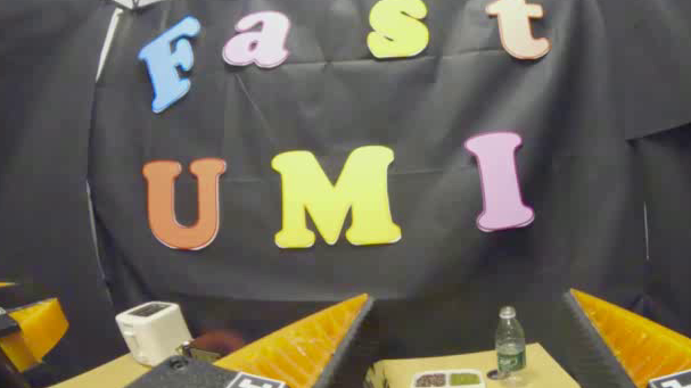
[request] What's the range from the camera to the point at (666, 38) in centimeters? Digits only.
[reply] 55.5
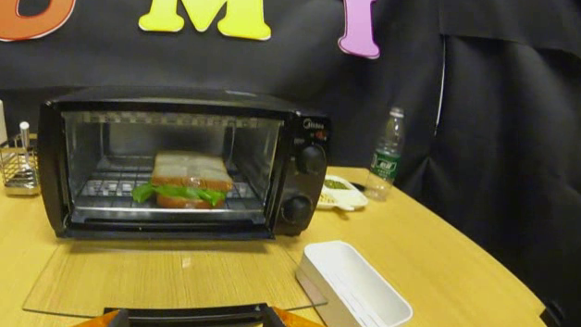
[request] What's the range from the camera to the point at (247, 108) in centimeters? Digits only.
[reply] 29.5
